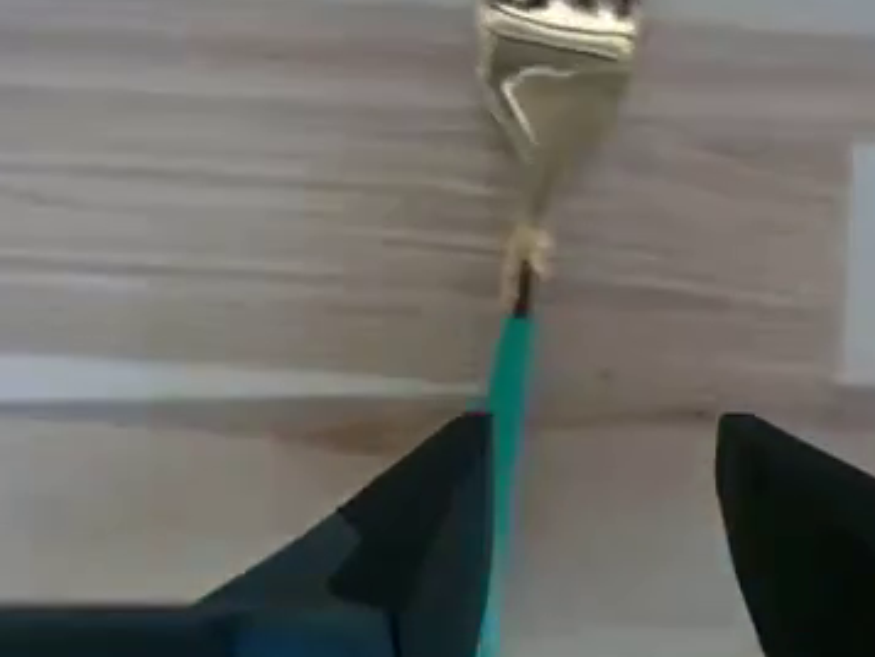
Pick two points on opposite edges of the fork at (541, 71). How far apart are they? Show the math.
True size ≈ 2.4 cm
Opposite edges: (478, 61), (626, 86)
Apparent size = √((626 − 478)² + (86 − 61)²) = 150 px
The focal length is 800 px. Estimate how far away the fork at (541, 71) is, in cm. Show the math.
Distance from the camera = focal length × true size ÷ apparent size = 800 × 2.4 ÷ 150 = 12.8 cm
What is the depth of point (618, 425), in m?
0.133
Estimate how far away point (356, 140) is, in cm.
12.3
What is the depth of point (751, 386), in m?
0.135
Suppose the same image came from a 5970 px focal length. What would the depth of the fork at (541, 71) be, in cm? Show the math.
Distance from the camera = focal length × true size ÷ apparent size = 5970 × 2.4 ÷ 150 = 95.5 cm
